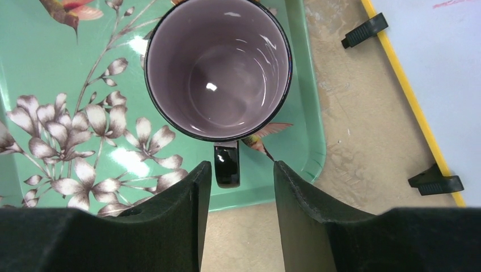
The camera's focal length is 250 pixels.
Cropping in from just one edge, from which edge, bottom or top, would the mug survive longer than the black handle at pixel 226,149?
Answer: bottom
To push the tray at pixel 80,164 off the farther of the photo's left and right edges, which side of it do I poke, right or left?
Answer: left
